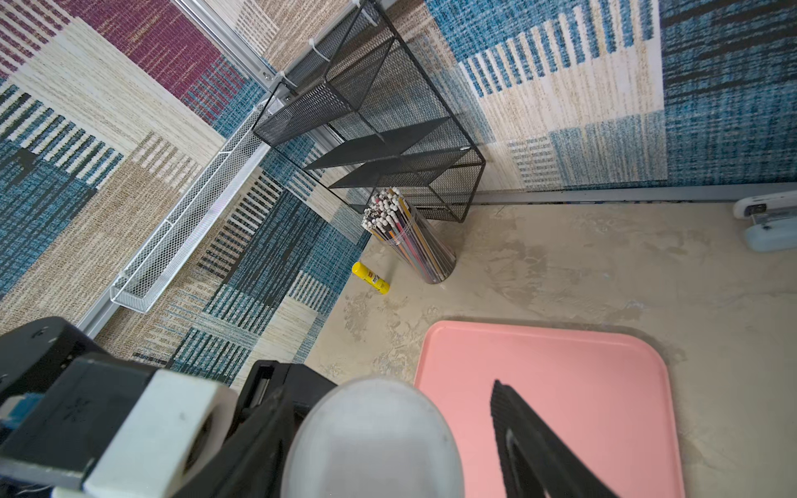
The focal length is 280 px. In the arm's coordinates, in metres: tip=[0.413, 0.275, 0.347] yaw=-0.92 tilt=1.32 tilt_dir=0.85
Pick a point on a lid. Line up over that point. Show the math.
Lid: at (371, 443)
Going straight down, the gripper lands at: (395, 406)
Offset right in the picture ≈ -0.009 m
Offset up in the picture ≈ -0.010 m
Picture right, in the arm's axes = (cos(yaw), sin(yaw)) = (cos(-0.92), sin(-0.92)) = (0.606, -0.796)
Picture up, in the arm's axes = (-sin(yaw), cos(yaw)) = (0.796, 0.606)
Move = offset right * picture right + offset up * picture up = -0.009 * (0.606, -0.796) + (-0.010) * (0.796, 0.606) = (-0.013, 0.001) m
Target = tip + move = (0.413, 0.275) + (-0.013, 0.001) = (0.400, 0.276) m
Length of the move = sqrt((-0.013)^2 + 0.001^2) = 0.013 m
Lined up before the move (within 0.02 m)? 0.013 < 0.02, so yes
